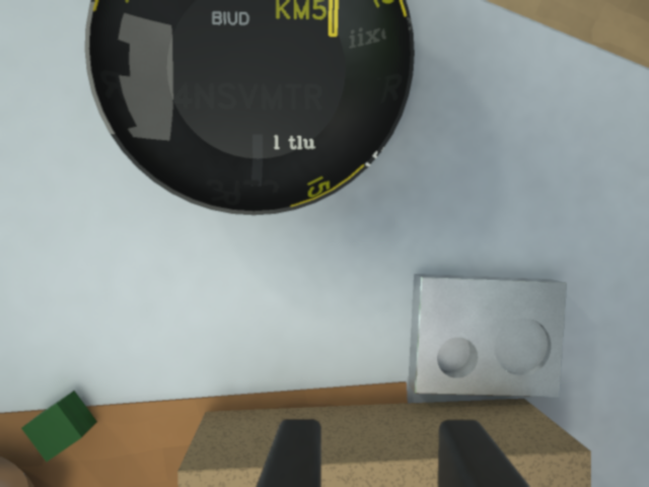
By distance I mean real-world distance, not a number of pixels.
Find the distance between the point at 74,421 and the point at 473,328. 194 millimetres
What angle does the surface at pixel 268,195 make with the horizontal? 48 degrees
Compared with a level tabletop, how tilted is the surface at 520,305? 0 degrees
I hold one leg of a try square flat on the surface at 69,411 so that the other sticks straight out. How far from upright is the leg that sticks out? 89 degrees
